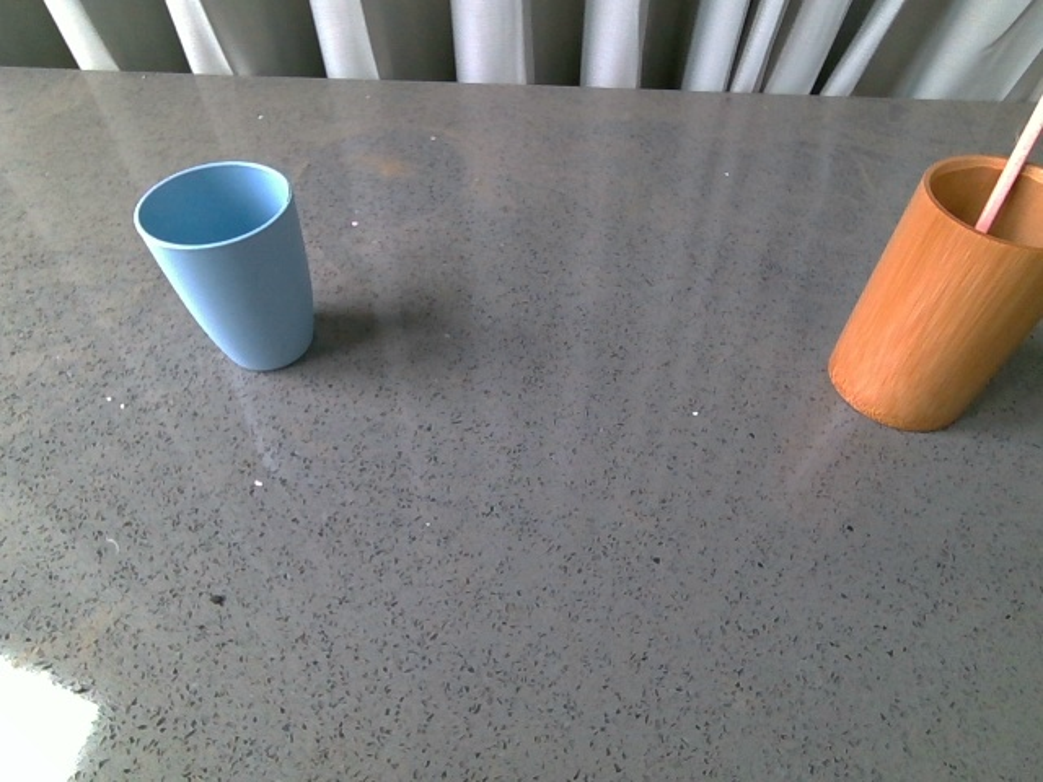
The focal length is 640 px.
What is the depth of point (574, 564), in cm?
32.0
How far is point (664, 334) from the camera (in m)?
0.429
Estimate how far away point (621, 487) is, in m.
0.349
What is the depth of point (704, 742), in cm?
27.1
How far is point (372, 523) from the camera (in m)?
0.332
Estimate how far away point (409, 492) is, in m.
0.346
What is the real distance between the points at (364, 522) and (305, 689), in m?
0.083
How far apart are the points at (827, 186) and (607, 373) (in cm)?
31.6
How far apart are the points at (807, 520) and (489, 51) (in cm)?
54.9
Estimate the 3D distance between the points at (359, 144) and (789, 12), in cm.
43.0
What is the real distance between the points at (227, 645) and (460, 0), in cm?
60.5
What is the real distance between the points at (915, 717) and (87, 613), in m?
0.383
